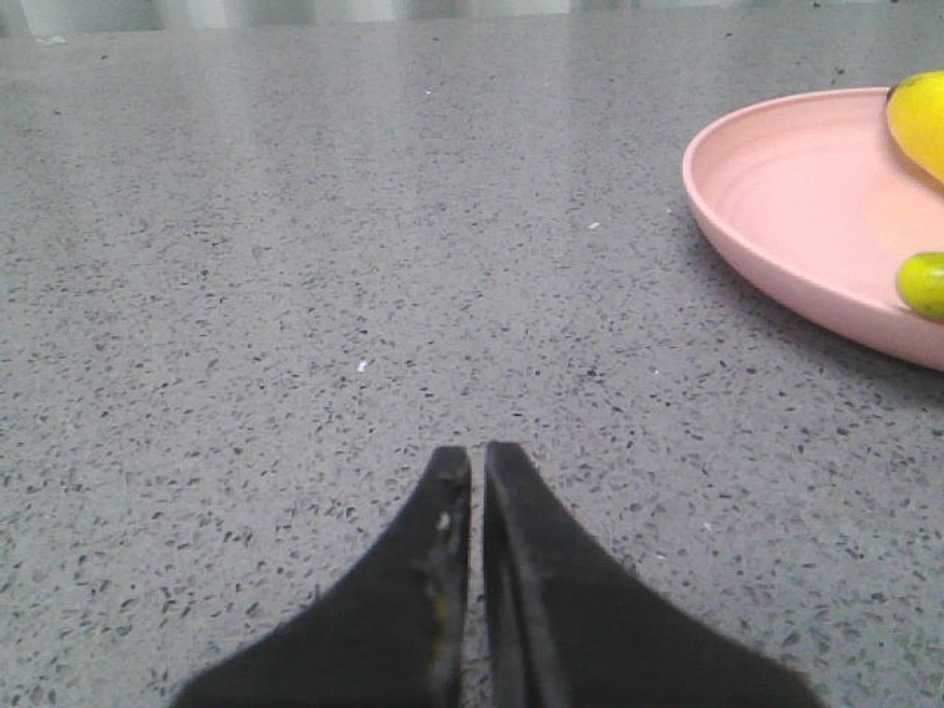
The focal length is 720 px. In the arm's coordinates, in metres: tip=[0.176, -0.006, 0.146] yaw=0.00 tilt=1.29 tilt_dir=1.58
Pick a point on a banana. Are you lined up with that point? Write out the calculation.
Banana: pixel (921, 126)
Spot straight below the gripper: (466, 667)
Gap right in the image ≈ 0.178 m
Gap up in the image ≈ 0.204 m
Image right, in the arm's axes = (cos(yaw), sin(yaw)) = (cos(0.00), sin(0.00)) = (1.000, 0.000)
Image up, in the arm's axes = (-sin(yaw), cos(yaw)) = (0.000, 1.000)
Move = gap right × image right + gap up × image up = 0.178 × (1.000, 0.000) + 0.204 × (0.000, 1.000) = (0.178, 0.204) m
Target = tip + move = (0.176, -0.006) + (0.178, 0.204) = (0.354, 0.198) m
Distance to move = √(0.178² + 0.204²) = 0.271 m
Lined up (within 0.02 m)? 0.271 ≥ 0.02, so no
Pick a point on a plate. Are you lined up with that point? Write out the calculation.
Plate: pixel (797, 207)
Spot straight below the gripper: (466, 667)
Gap right in the image ≈ 0.129 m
Gap up in the image ≈ 0.185 m
Image right, in the arm's axes = (cos(yaw), sin(yaw)) = (cos(0.00), sin(0.00)) = (1.000, 0.000)
Image up, in the arm's axes = (-sin(yaw), cos(yaw)) = (0.000, 1.000)
Move = gap right × image right + gap up × image up = 0.129 × (1.000, 0.000) + 0.185 × (0.000, 1.000) = (0.129, 0.185) m
Target = tip + move = (0.176, -0.006) + (0.129, 0.185) = (0.305, 0.179) m
Distance to move = √(0.129² + 0.185²) = 0.226 m
Lined up (within 0.02 m)? 0.226 ≥ 0.02, so no
